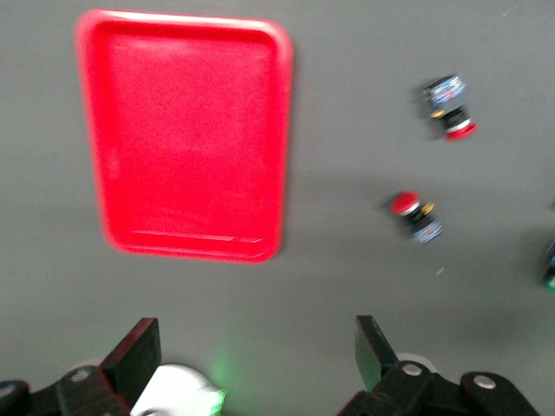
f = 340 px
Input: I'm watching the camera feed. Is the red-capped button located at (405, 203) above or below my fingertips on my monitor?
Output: above
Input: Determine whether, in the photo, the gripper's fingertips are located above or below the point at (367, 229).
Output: below
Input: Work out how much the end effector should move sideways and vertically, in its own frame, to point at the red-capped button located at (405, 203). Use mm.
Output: 188 mm to the right, then 47 mm up
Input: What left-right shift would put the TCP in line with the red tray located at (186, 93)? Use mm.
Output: 120 mm to the left
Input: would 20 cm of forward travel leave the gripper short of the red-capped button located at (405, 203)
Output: yes
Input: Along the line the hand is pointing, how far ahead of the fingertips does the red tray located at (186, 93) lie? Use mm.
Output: 314 mm
